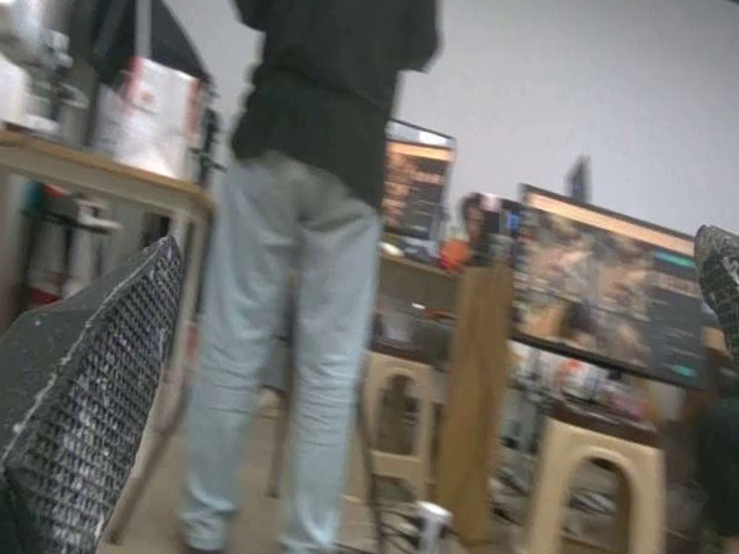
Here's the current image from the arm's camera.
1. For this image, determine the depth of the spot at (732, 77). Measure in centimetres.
Its depth is about 475.6 centimetres.
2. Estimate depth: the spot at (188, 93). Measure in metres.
Somewhere near 2.027 metres.
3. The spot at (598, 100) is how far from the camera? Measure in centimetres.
Its depth is about 467.0 centimetres.
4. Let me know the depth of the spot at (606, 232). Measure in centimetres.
Depth: 202.6 centimetres.
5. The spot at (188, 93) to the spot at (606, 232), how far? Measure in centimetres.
Approximately 144.4 centimetres.
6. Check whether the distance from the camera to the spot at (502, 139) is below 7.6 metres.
Yes.
